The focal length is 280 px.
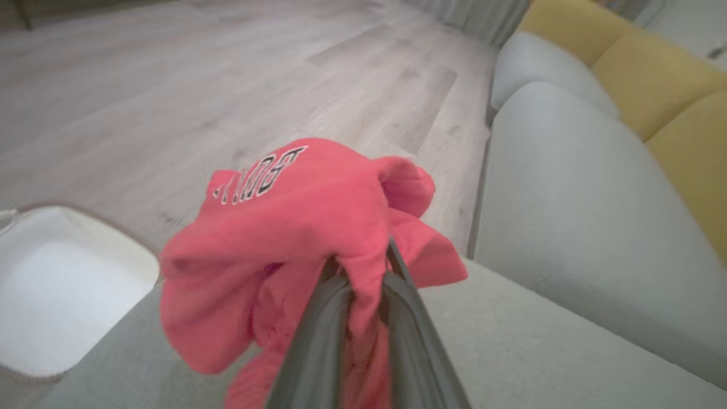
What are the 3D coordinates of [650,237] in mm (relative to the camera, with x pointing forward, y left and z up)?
(564, -611, -43)

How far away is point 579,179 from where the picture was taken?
2.130ft

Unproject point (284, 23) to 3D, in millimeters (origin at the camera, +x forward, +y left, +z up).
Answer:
(1585, 453, 1124)

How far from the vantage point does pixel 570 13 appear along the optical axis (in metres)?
1.869

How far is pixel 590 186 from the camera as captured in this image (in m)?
0.636

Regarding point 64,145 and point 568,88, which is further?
point 568,88

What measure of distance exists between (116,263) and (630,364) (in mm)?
803

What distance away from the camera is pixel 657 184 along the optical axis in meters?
0.781

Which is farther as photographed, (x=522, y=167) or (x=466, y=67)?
(x=466, y=67)

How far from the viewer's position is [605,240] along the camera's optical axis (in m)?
0.521

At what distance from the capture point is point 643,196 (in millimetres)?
681

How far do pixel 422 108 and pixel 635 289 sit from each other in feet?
3.880

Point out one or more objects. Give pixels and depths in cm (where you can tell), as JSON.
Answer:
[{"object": "grey cushion", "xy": [539, 353], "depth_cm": 30.2}, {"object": "garment", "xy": [295, 227]}]

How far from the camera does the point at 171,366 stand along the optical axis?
0.695 feet

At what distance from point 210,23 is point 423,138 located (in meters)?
1.199

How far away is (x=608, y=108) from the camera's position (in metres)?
1.230

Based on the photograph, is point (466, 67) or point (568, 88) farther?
point (466, 67)

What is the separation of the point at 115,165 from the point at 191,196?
8.57 inches
